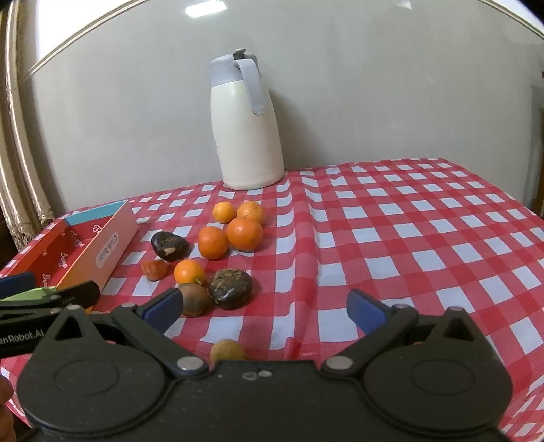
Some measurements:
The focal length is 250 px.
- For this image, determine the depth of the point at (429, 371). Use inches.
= 1.8
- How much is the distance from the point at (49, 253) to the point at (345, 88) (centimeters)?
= 69.3
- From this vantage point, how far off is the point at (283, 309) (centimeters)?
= 21.3
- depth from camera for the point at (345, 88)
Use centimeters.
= 49.3
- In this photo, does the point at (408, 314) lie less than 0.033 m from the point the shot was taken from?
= No.
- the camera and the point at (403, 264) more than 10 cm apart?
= Yes.
